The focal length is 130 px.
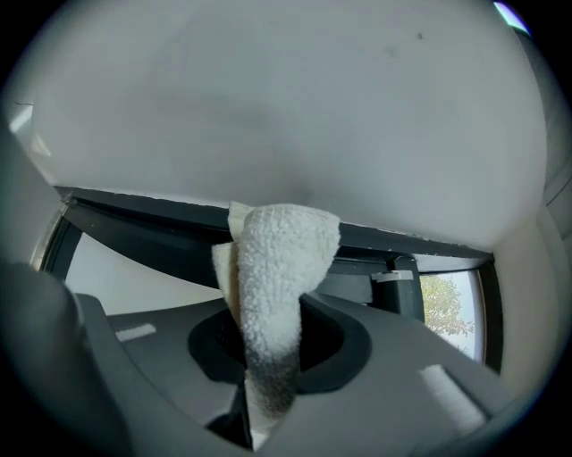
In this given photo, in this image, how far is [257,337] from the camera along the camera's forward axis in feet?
0.210

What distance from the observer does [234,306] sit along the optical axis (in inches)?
2.83

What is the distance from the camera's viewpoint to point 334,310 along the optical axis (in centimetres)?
6.6

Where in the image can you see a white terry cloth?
(273, 277)

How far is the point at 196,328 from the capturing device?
49 mm
